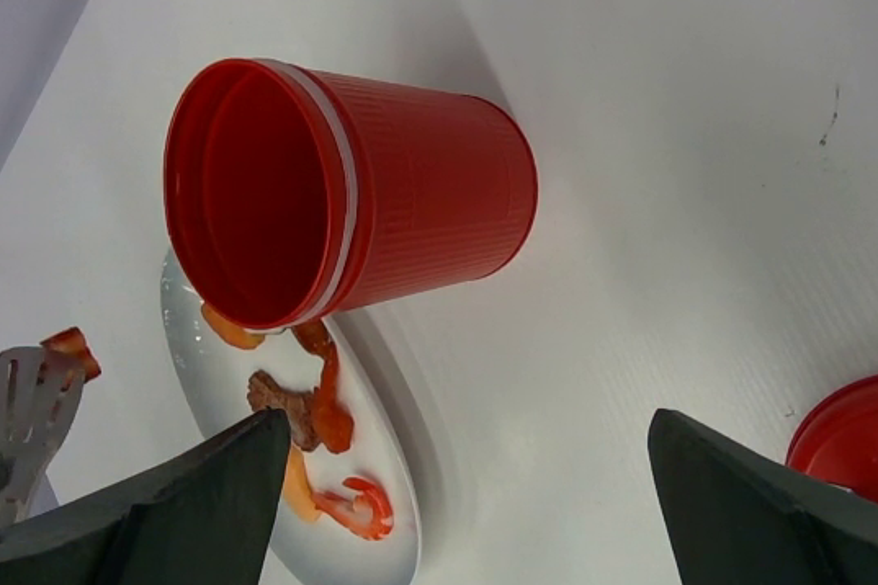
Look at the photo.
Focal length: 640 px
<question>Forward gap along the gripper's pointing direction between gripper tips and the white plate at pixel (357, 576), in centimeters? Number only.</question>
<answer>8.7</answer>
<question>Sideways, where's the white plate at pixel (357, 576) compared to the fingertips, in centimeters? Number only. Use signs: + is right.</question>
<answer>-8.3</answer>
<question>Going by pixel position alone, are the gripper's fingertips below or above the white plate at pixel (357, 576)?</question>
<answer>above</answer>
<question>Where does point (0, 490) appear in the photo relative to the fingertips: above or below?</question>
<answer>below</answer>
